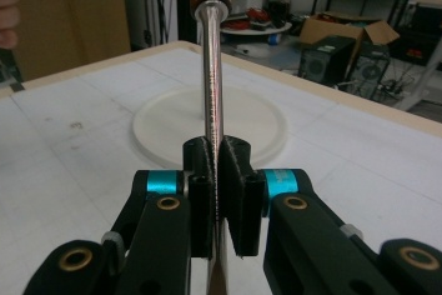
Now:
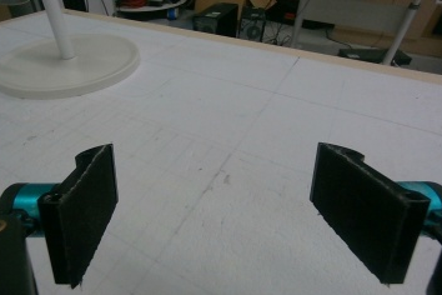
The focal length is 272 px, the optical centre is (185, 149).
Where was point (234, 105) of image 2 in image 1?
[438, 241]
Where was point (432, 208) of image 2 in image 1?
on the gripper
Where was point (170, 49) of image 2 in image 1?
[320, 120]
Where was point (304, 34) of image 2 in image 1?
[434, 77]
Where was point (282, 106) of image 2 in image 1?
out of view
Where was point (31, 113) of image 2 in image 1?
hidden
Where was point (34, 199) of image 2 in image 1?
on the gripper
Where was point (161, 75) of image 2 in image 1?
[318, 163]
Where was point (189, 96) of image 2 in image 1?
[364, 209]
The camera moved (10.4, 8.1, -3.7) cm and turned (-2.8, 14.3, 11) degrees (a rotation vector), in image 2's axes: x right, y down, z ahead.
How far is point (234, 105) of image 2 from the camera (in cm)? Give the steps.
In image 1: (438, 241)
Lens distortion: small
Without the rotation = (438, 241) rotated by (2.8, -14.3, -11) degrees = (341, 177)
Shift in x = 341 − 234 = 107 px
Pixels from centre = 341 − 185 = 156 px
Depth = (focal length × move right − pixels from centre × move ahead) ÷ shift = (272 × 10.4 − 156 × (-3.7)) ÷ 107 = (2828.8 − (-577.2)) ÷ 107 = 3406 ÷ 107 = 31.8 cm
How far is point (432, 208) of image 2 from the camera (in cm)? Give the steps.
In image 1: it moves with the camera, so can't triangulate
Depth by eye ≈ 6.9 cm
